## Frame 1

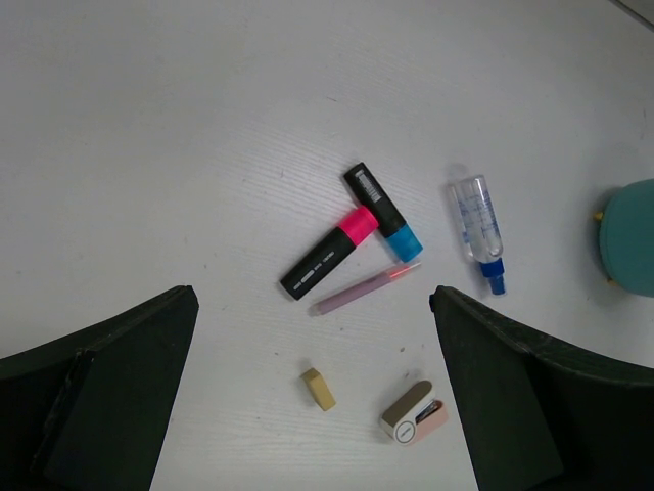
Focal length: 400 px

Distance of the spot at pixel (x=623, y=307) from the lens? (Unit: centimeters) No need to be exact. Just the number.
52
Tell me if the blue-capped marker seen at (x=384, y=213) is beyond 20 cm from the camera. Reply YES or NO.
YES
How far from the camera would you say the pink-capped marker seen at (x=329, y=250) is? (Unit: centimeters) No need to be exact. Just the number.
36
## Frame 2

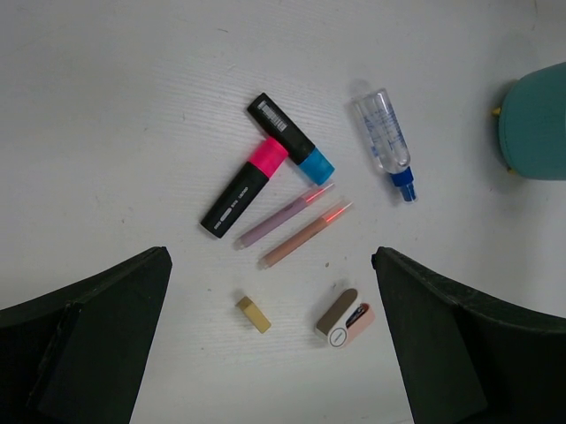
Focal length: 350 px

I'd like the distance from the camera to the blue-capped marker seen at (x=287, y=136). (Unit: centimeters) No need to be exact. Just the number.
33
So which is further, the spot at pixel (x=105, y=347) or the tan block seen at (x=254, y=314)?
tan block seen at (x=254, y=314)
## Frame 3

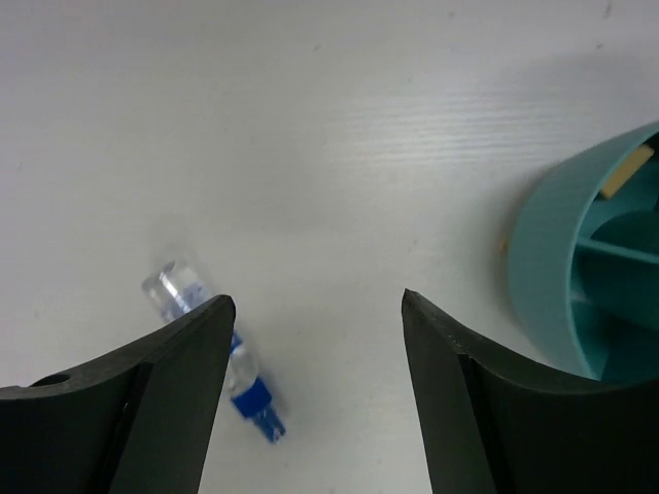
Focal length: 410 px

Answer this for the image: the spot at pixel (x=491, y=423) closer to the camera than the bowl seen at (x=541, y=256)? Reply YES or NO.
YES
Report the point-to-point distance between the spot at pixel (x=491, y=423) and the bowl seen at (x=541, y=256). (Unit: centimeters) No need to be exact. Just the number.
14
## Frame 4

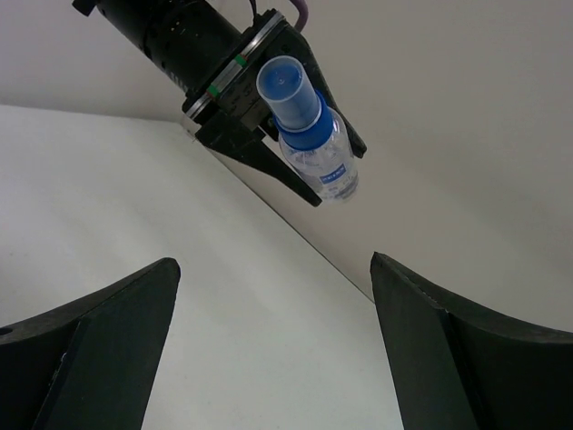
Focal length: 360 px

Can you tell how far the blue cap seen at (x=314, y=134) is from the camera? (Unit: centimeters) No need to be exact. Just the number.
15
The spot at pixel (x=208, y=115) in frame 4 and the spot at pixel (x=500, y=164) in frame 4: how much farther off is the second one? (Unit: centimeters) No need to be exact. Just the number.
32
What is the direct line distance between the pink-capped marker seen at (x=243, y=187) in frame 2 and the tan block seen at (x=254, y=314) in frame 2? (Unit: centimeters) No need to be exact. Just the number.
12
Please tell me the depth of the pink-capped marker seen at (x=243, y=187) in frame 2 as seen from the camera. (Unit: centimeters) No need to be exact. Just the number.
32
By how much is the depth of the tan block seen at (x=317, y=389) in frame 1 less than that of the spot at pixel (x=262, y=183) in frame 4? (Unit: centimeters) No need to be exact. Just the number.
44
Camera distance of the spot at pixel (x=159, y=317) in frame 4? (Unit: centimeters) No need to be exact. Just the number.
13
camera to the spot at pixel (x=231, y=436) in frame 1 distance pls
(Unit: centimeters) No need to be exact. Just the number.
34
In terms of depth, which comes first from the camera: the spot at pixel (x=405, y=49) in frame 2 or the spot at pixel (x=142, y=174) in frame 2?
spot at pixel (x=142, y=174) in frame 2
